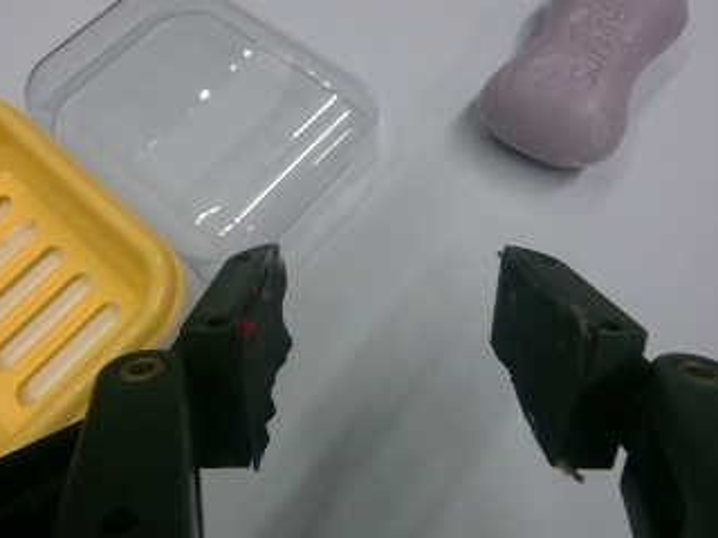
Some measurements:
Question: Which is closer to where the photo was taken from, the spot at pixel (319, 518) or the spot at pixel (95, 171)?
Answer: I'd say the spot at pixel (319, 518).

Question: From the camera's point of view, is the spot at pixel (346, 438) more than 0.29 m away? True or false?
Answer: false

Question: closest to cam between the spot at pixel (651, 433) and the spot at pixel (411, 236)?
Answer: The spot at pixel (651, 433), by the look of it.

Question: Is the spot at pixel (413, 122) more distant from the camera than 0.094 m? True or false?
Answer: true

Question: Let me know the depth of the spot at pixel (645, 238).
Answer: The depth is 0.176 m.

